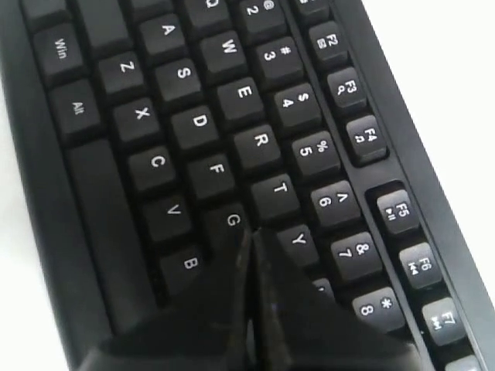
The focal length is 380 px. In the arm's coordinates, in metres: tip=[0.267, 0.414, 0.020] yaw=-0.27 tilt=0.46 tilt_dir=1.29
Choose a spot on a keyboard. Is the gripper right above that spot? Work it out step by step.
Keyboard: at (193, 124)
Where the gripper would land: (250, 269)
Offset right in the picture ≈ -0.021 m
Offset up in the picture ≈ 0.051 m
Picture right, in the arm's axes = (cos(yaw), sin(yaw)) = (cos(-0.27), sin(-0.27)) = (0.964, -0.267)
Picture up, in the arm's axes = (-sin(yaw), cos(yaw)) = (0.267, 0.964)
Move = offset right × picture right + offset up × picture up = -0.021 × (0.964, -0.267) + 0.051 × (0.267, 0.964) = (-0.007, 0.055) m
Goal = tip + move = (0.267, 0.414) + (-0.007, 0.055) = (0.260, 0.469) m
Length of the move = √((-0.007)² + 0.055²) = 0.055 m
Lined up (within 0.02 m)? 0.055 ≥ 0.02, so no
